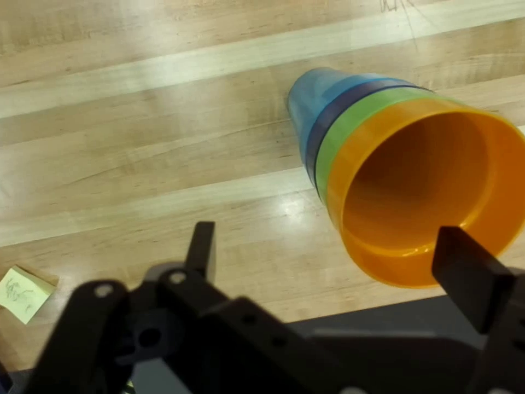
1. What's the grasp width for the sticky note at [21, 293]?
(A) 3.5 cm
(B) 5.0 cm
B
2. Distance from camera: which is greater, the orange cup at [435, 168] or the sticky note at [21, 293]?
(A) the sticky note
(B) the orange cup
A
